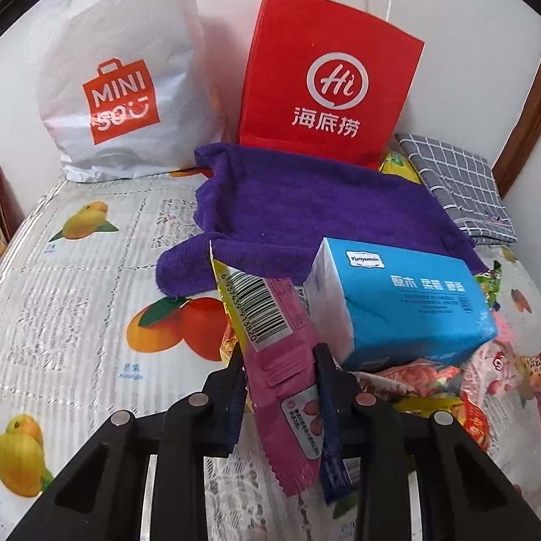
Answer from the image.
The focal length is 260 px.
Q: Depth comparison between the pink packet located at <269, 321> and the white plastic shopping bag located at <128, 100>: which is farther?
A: white plastic shopping bag
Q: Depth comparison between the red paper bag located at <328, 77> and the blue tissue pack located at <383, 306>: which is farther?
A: red paper bag
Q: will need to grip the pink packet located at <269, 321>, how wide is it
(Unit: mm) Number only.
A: 27
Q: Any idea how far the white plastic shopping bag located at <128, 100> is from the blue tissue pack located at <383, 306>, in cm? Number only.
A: 33
